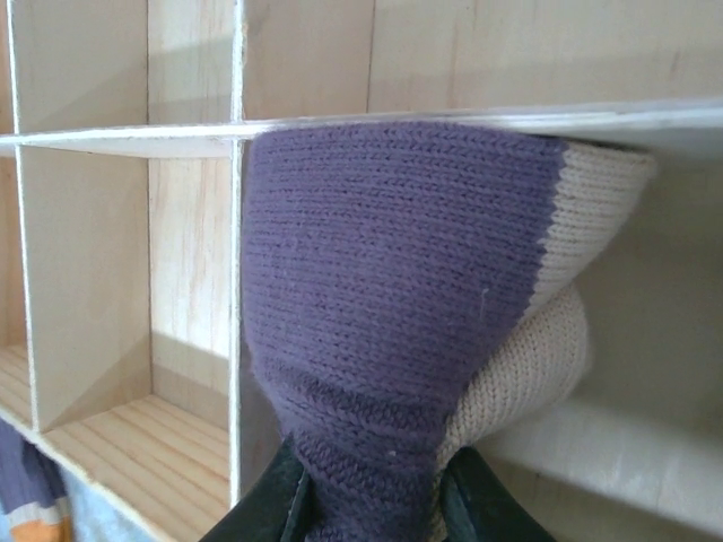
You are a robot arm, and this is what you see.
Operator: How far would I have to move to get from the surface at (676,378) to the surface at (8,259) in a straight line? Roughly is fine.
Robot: ~30 cm
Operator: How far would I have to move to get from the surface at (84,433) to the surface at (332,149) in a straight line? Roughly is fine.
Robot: ~16 cm
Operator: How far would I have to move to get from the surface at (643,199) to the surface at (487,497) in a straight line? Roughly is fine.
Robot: ~7 cm
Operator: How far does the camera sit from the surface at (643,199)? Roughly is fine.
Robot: ~9 cm
